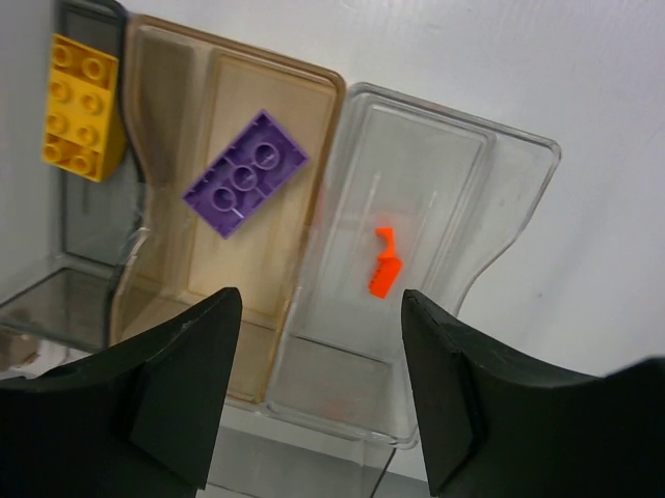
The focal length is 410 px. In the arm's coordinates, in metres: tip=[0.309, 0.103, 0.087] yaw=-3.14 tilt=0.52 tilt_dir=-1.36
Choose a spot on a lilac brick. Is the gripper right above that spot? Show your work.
Lilac brick: at (260, 161)
Spot straight below the gripper: (343, 227)
Error right in the image: about -0.038 m
Error up in the image: about 0.040 m
Image right, in the arm's axes = (cos(yaw), sin(yaw)) = (cos(-3.14), sin(-3.14)) = (-1.000, -0.002)
Image up, in the arm's axes = (-sin(yaw), cos(yaw)) = (0.002, -1.000)
Move = error right * image right + error up * image up = -0.038 * (-1.000, -0.002) + 0.040 * (0.002, -1.000) = (0.038, -0.040) m
New position = tip + move = (0.309, 0.103) + (0.038, -0.040) = (0.347, 0.063) m
Distance to move = sqrt(0.038^2 + (-0.040)^2) = 0.055 m
Lined up (within 0.02 m)? 0.055 >= 0.02, so no
